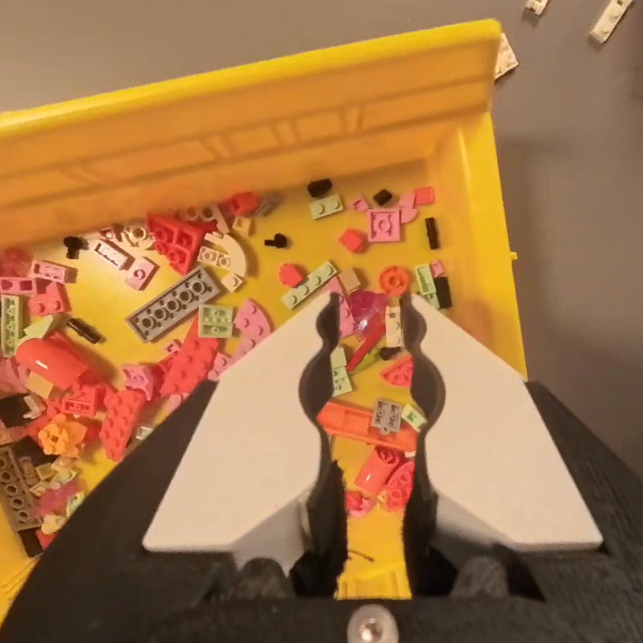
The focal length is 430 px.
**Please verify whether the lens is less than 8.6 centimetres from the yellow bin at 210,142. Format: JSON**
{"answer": false}

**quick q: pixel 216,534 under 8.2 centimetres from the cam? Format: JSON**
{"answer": true}

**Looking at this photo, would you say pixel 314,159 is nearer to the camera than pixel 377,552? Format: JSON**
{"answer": true}

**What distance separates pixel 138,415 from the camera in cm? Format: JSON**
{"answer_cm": 23.3}

